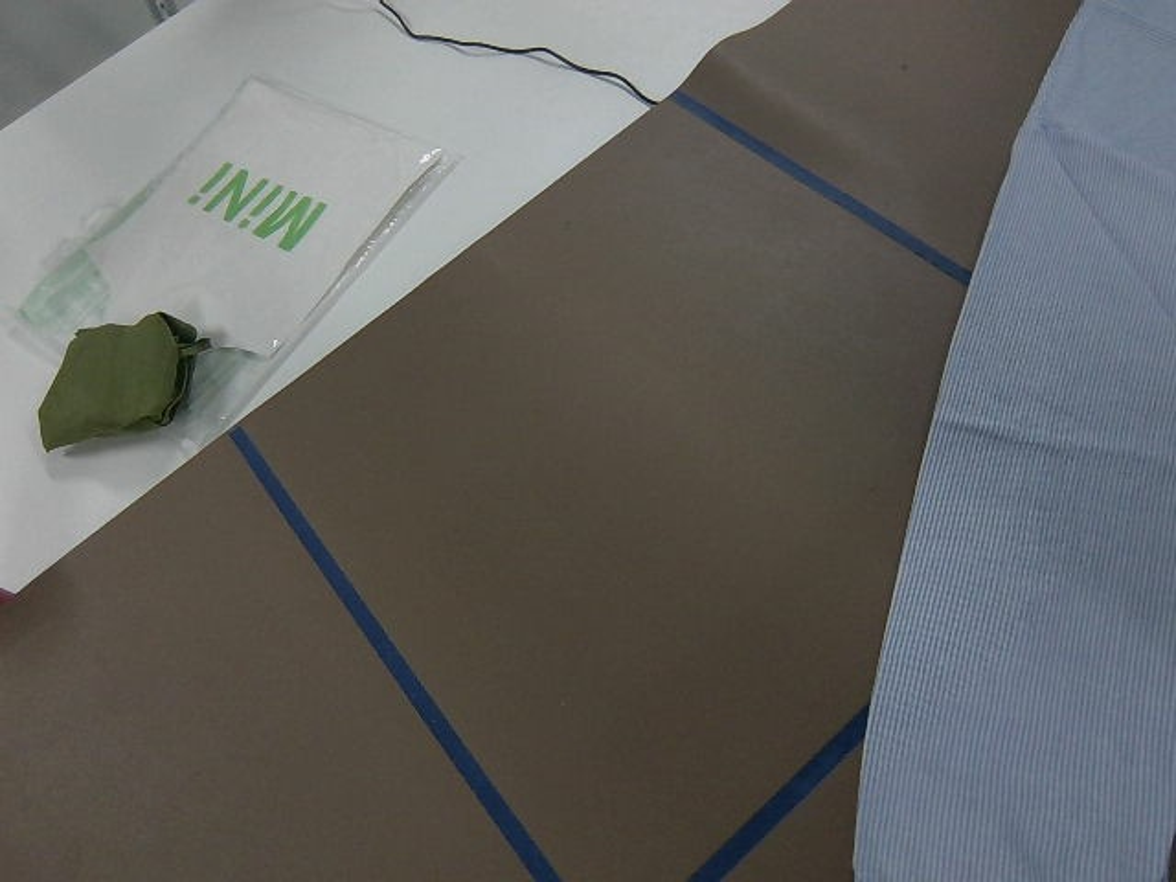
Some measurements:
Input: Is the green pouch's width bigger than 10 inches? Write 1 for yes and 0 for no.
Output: 0
